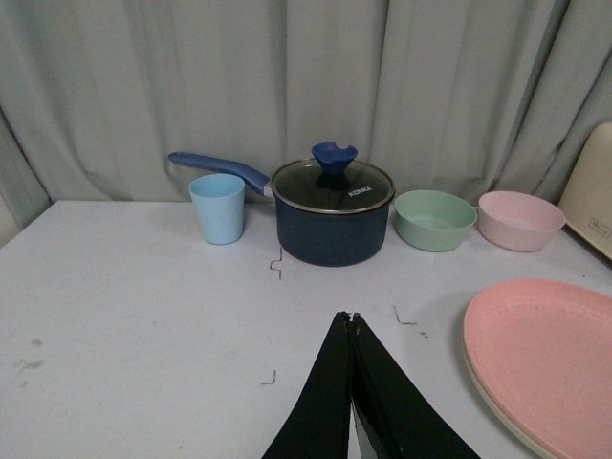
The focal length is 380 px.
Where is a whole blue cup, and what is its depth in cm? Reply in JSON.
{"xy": [213, 203], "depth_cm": 51.3}
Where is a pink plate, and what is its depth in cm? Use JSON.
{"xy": [538, 335], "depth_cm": 40.3}
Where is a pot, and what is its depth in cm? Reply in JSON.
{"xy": [332, 182], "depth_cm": 51.9}
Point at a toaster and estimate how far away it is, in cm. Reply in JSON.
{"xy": [585, 203], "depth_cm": 56.4}
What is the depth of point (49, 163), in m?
0.601
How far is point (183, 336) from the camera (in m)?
0.413
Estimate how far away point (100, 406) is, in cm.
34.0
